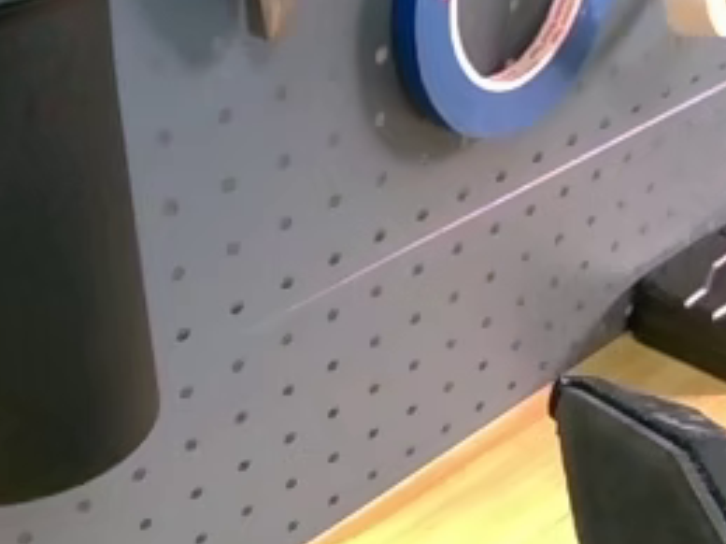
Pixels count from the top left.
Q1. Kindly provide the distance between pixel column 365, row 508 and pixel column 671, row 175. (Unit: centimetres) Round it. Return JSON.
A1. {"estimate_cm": 24}

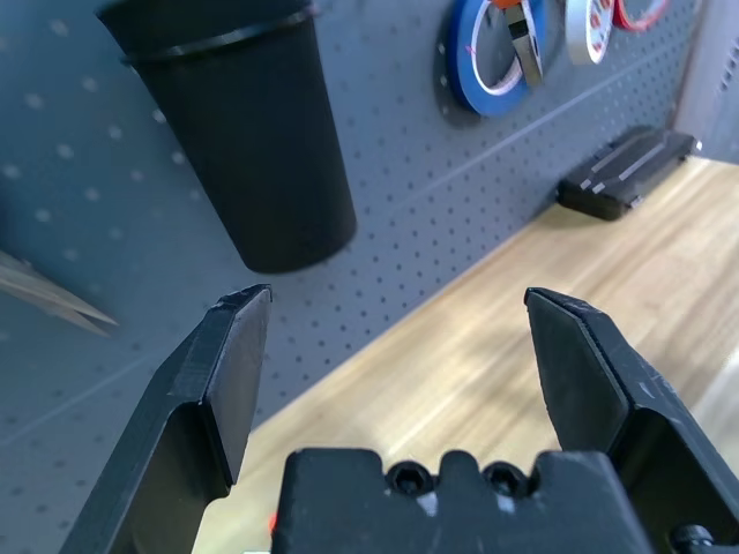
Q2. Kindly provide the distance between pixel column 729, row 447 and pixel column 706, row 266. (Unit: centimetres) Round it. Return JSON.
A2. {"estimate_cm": 21}

